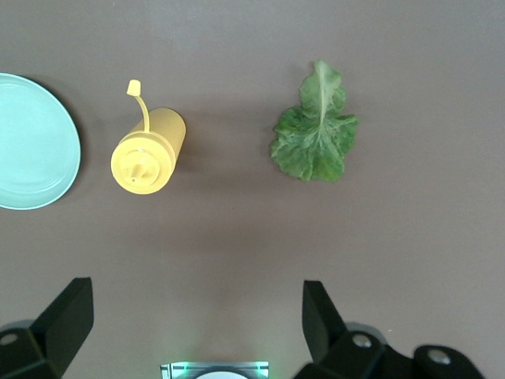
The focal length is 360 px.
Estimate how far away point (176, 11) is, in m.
0.467
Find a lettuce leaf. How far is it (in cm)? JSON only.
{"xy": [315, 128], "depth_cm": 49.6}
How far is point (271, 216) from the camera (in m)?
0.553
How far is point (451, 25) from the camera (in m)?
0.467
